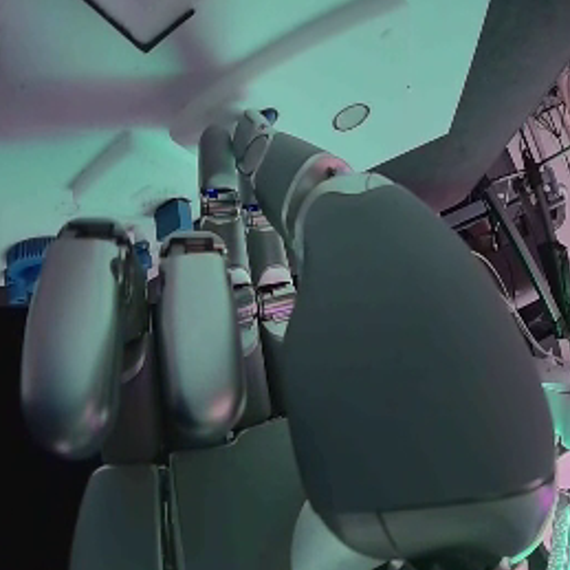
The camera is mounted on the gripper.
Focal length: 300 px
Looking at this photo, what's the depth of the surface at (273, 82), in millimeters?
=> About 112 millimeters.
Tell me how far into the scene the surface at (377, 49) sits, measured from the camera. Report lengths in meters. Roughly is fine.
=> Maybe 0.11 meters.
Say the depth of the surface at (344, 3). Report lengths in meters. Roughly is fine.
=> Maybe 0.09 meters.
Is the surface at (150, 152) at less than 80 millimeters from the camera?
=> no
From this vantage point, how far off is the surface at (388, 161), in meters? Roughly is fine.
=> Around 0.25 meters.
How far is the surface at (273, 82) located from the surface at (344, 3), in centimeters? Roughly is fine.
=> That's roughly 4 centimeters.
